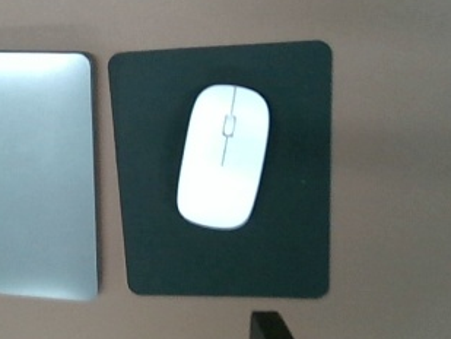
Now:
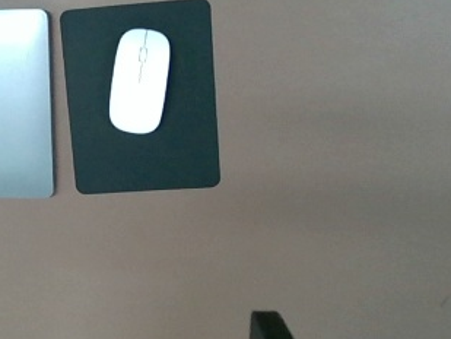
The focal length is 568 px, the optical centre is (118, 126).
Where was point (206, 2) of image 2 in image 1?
[326, 46]
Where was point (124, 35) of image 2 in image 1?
[203, 94]
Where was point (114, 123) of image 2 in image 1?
[184, 213]
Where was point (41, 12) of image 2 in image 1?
[81, 57]
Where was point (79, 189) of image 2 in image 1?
[132, 288]
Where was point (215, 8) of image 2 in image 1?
[338, 56]
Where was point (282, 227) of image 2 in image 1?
out of view
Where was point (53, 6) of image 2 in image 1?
[98, 46]
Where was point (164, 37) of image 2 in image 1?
[260, 98]
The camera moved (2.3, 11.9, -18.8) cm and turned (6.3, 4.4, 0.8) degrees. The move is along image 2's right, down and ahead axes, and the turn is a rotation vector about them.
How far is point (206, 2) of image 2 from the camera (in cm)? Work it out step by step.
Match in image 1: (326, 46)
Lens distortion: small
Corrected for the turn = (326, 46) rotated by (-6.3, -4.4, -0.8) degrees = (275, 108)
Disparity in y = 108 - 2 = 106 px
Pixels from centre = 108 - 126 = -18 px
Depth = (focal length * move down - pixels from centre * move ahead) / disparity = (568 * 11.9 - (-18) * (-18.8)) / 106 = (6759.2 - 338.4) / 106 = 6420.8 / 106 = 60.6 cm
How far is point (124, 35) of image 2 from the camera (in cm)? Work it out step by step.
Match in image 1: (203, 94)
Lens distortion: small
Corrected for the turn = (203, 94) rotated by (-6.3, -4.4, -0.8) degrees = (159, 156)
Disparity in y = 156 - 35 = 121 px
Pixels from centre = 156 - 126 = 30 px
Depth = (focal length * move down - pixels from centre * move ahead) / disparity = (568 * 11.9 - 30 * (-18.8)) / 121 = (6759.2 - (-564)) / 121 = 7323.2 / 121 = 60.5 cm
